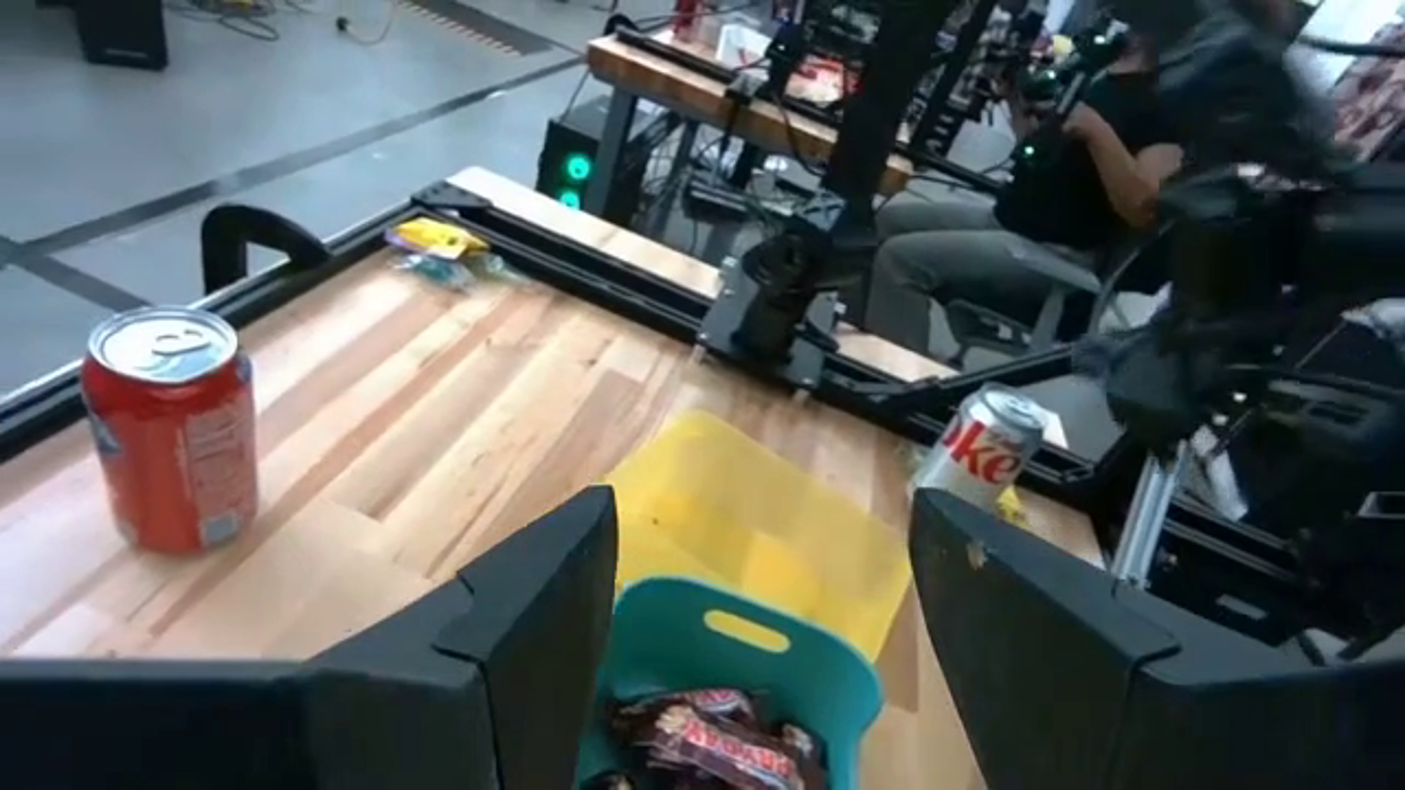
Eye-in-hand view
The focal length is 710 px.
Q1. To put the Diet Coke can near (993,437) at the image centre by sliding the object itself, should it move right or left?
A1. left

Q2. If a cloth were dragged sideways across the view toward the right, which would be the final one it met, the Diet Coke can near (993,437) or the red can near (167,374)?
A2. the Diet Coke can

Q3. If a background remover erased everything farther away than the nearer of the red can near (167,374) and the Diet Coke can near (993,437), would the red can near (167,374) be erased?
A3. no

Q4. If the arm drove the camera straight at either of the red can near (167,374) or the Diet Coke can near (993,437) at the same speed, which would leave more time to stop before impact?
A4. the Diet Coke can

